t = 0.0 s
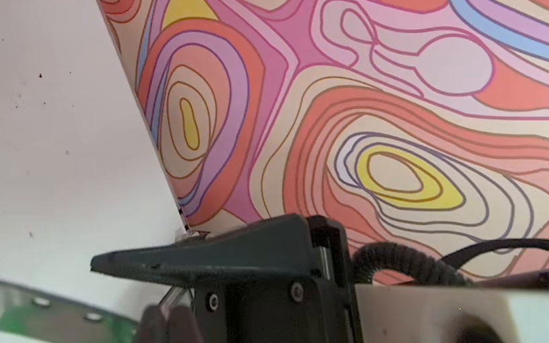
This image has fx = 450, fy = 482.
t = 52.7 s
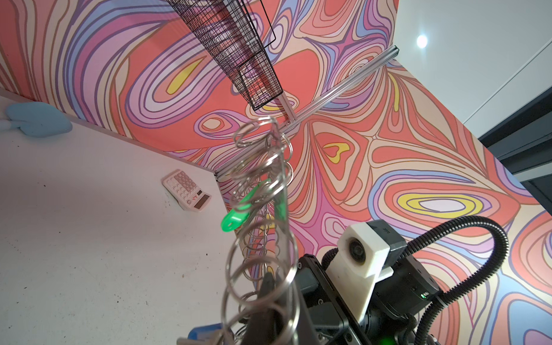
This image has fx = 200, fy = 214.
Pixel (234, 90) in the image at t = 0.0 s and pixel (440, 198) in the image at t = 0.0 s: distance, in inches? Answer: 14 inches
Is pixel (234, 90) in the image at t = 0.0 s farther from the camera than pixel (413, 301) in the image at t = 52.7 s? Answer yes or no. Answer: yes
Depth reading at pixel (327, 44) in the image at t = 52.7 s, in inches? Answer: 28 inches
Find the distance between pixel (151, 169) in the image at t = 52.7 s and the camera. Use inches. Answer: 24 inches
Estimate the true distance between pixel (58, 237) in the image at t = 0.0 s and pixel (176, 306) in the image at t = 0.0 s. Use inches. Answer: 21 inches
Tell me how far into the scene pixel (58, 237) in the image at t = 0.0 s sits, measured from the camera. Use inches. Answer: 22 inches
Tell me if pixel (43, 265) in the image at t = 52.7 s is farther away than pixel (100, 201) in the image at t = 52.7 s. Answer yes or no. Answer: no
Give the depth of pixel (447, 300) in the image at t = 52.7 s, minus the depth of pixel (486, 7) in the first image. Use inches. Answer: -19 inches
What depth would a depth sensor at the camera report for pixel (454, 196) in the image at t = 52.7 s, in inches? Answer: 26 inches
